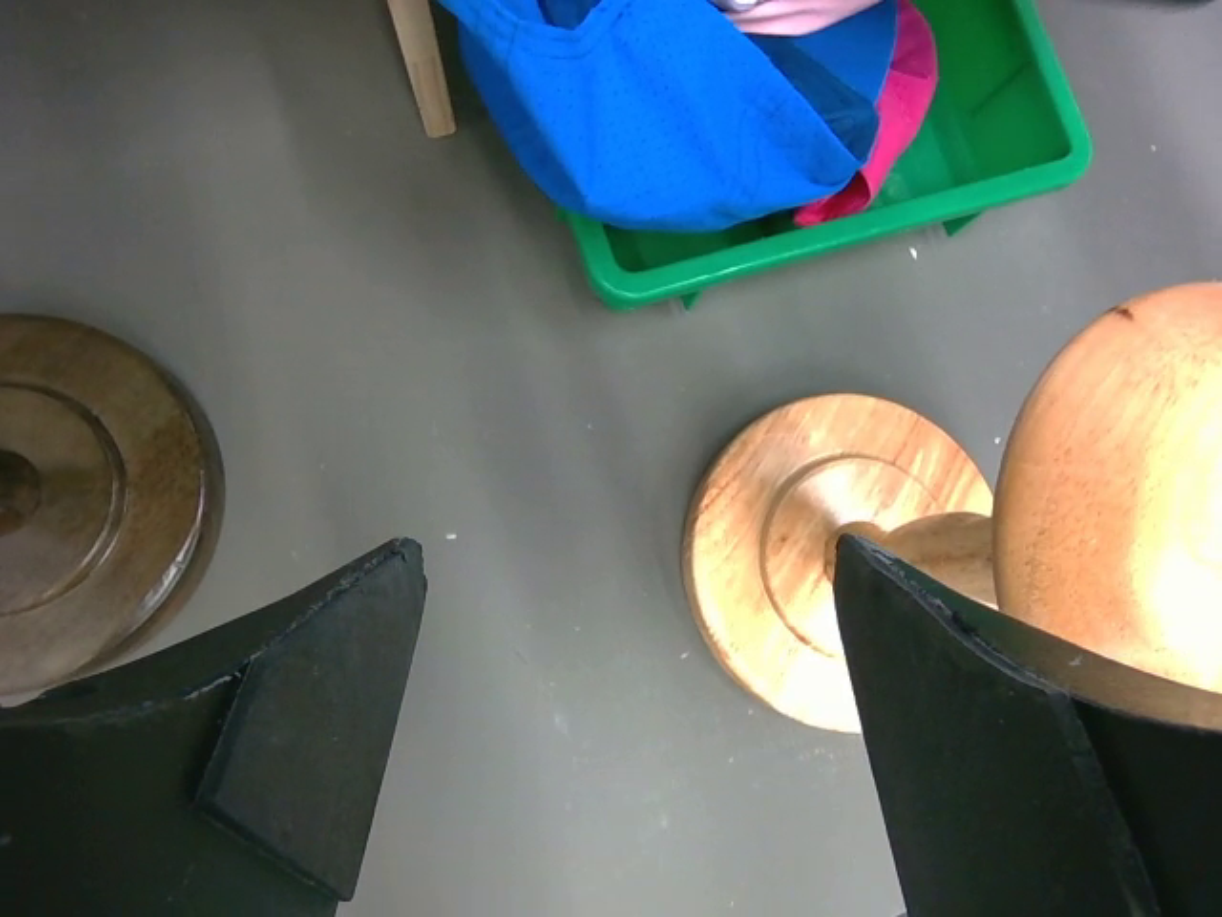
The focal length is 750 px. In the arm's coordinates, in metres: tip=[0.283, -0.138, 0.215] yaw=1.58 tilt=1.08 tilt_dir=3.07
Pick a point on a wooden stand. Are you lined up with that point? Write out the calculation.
Wooden stand: at (802, 554)
Spot straight below the gripper: (567, 589)
Offset right in the picture ~ 0.102 m
Offset up in the picture ~ 0.014 m
Picture right, in the arm's axes = (cos(yaw), sin(yaw)) = (cos(1.58), sin(1.58)) = (-0.009, 1.000)
Picture up, in the arm's axes = (-sin(yaw), cos(yaw)) = (-1.000, -0.009)
Move = offset right * picture right + offset up * picture up = 0.102 * (-0.009, 1.000) + 0.014 * (-1.000, -0.009) = (-0.015, 0.102) m
Goal = tip + move = (0.283, -0.138) + (-0.015, 0.102) = (0.268, -0.036) m
Length of the move = sqrt((-0.015)**2 + 0.102**2) = 0.103 m
Lined up (within 0.02 m)? 0.103 >= 0.02, so no
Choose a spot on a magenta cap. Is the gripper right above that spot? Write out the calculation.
Magenta cap: at (915, 98)
Spot straight below the gripper: (567, 589)
Offset right in the picture ~ 0.149 m
Offset up in the picture ~ 0.216 m
Picture right, in the arm's axes = (cos(yaw), sin(yaw)) = (cos(1.58), sin(1.58)) = (-0.009, 1.000)
Picture up, in the arm's axes = (-sin(yaw), cos(yaw)) = (-1.000, -0.009)
Move = offset right * picture right + offset up * picture up = 0.149 * (-0.009, 1.000) + 0.216 * (-1.000, -0.009) = (-0.217, 0.147) m
Goal = tip + move = (0.283, -0.138) + (-0.217, 0.147) = (0.066, 0.009) m
Length of the move = sqrt((-0.217)**2 + 0.147**2) = 0.262 m
Lined up (within 0.02 m)? 0.262 >= 0.02, so no
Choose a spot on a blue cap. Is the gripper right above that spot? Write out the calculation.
Blue cap: at (650, 113)
Spot straight below the gripper: (567, 589)
Offset right in the picture ~ 0.016 m
Offset up in the picture ~ 0.149 m
Picture right, in the arm's axes = (cos(yaw), sin(yaw)) = (cos(1.58), sin(1.58)) = (-0.009, 1.000)
Picture up, in the arm's axes = (-sin(yaw), cos(yaw)) = (-1.000, -0.009)
Move = offset right * picture right + offset up * picture up = 0.016 * (-0.009, 1.000) + 0.149 * (-1.000, -0.009) = (-0.149, 0.015) m
Goal = tip + move = (0.283, -0.138) + (-0.149, 0.015) = (0.134, -0.123) m
Length of the move = sqrt((-0.149)**2 + 0.015**2) = 0.150 m
Lined up (within 0.02 m)? 0.150 >= 0.02, so no
